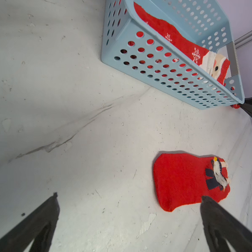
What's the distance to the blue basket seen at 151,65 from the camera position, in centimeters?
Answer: 19.8 cm
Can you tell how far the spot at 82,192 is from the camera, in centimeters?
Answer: 15.5 cm
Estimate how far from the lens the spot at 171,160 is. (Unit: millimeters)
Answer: 236 mm
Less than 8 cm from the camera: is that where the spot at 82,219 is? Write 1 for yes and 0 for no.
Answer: 0
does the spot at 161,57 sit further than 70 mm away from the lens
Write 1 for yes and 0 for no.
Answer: 1
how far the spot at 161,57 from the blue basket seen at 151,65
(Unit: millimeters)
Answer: 25 mm
